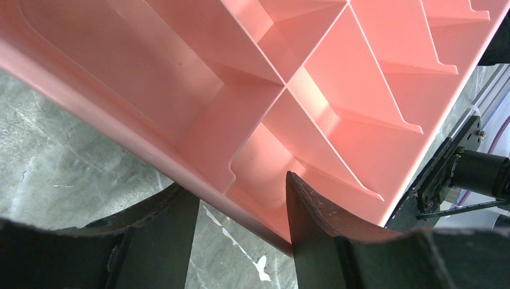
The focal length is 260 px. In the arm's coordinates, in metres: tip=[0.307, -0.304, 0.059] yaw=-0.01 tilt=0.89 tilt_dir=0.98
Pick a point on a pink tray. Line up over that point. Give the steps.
Pink tray: pixel (245, 90)
Spot straight below the gripper: (211, 161)
Error right in the image ≈ 0.005 m
Error up in the image ≈ 0.049 m
Image right, in the arm's axes = (cos(yaw), sin(yaw)) = (cos(-0.01), sin(-0.01)) = (1.000, -0.010)
Image up, in the arm's axes = (-sin(yaw), cos(yaw)) = (0.010, 1.000)
Move = error right · image right + error up · image up = 0.005 · (1.000, -0.010) + 0.049 · (0.010, 1.000) = (0.005, 0.049) m
Target = tip + move = (0.307, -0.304) + (0.005, 0.049) = (0.312, -0.255) m
Distance to move = √(0.005² + 0.049²) = 0.049 m
Lined up before moving (within 0.02 m)? 0.049 ≥ 0.02, so no
